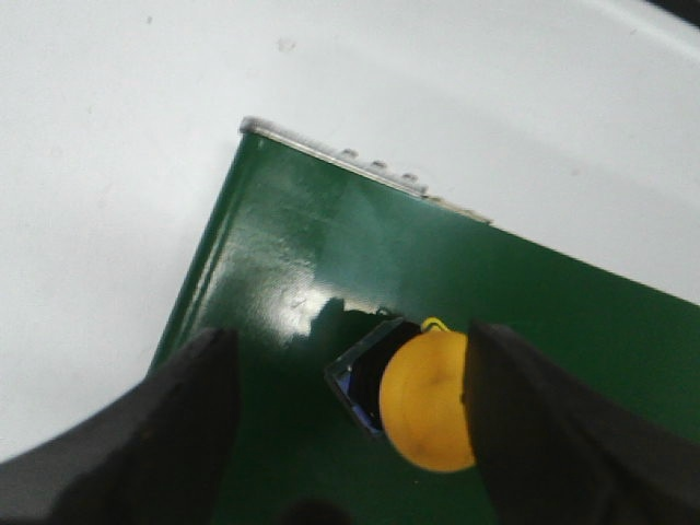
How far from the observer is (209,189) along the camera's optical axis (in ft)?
0.925

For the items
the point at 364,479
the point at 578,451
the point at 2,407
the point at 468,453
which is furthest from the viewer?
the point at 2,407

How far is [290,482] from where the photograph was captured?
0.209 meters

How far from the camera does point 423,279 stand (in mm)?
225

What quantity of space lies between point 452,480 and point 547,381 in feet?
0.490

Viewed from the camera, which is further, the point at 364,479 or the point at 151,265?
the point at 151,265

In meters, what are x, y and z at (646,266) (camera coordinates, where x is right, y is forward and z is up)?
(0.177, 0.323, -0.017)

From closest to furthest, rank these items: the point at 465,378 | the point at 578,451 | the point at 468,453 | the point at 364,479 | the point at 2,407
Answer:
1. the point at 578,451
2. the point at 465,378
3. the point at 468,453
4. the point at 364,479
5. the point at 2,407

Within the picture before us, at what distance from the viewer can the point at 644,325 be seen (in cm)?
24.0

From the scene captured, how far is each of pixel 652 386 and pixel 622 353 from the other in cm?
2.0

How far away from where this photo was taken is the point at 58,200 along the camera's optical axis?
26.8 cm

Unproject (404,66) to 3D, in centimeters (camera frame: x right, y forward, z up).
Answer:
(3.0, 30.5, 9.8)

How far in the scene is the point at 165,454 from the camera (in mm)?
82

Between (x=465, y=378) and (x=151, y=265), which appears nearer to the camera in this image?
(x=465, y=378)

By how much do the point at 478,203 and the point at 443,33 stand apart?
0.101 metres

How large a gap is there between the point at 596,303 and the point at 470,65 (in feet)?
0.507

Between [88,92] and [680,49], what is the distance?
1.148ft

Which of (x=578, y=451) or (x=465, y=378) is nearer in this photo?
(x=578, y=451)

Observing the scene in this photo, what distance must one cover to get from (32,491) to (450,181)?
268 mm

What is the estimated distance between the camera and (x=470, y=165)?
1.011 feet

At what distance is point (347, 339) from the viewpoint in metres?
0.218

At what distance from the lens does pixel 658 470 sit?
66 millimetres

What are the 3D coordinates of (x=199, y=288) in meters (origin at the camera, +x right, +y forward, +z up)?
(-0.059, 0.209, -0.019)
